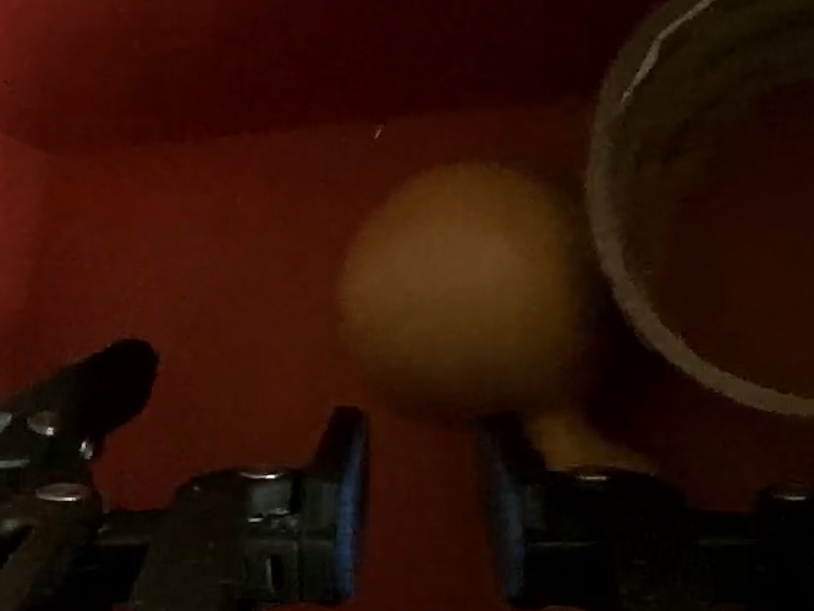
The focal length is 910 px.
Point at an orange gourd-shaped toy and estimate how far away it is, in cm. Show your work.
Position in the image: (461, 306)
Edge pixels: (357, 359), (594, 303)
Span in the image = √((594 − 357)² + (359 − 303)²) = 244 px
True span ≈ 4.2 cm
Depth = focal length × true span ÷ span in the image = 910 × 4.2 ÷ 244 = 15.7 cm
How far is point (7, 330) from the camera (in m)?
0.253
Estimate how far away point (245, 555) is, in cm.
8.4
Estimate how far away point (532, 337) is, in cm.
14.6
